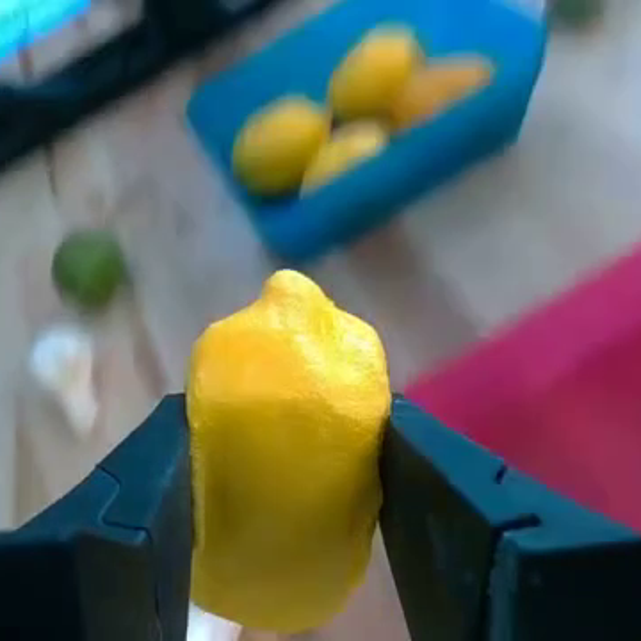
**Suppose the yellow lemon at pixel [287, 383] was accidentally set down in the green fruit at pixel [88, 266]'s spot. To return it, should it go left or right in this view?
[A] left
[B] right**
B

**Scrolling through this picture from its lower end, which of the green fruit at pixel [88, 266] or the yellow lemon do you come across first?
[A] the green fruit
[B] the yellow lemon**
B

**If the two were slid sideways, each keeping its distance from the camera, until they overlapped in the picture, which of the green fruit at pixel [88, 266] or the yellow lemon would be on top?
[A] the yellow lemon
[B] the green fruit**
A

**First claim: the green fruit at pixel [88, 266] is not nearer the camera than the yellow lemon. Second claim: the yellow lemon is not nearer the camera than the green fruit at pixel [88, 266]. Which is mistaken, the second claim or the first claim?
[A] the second claim
[B] the first claim**
A

**If a tool must reach the yellow lemon from the side facing the green fruit at pixel [88, 266], is that left or right, from the camera's view?
[A] right
[B] left**
B

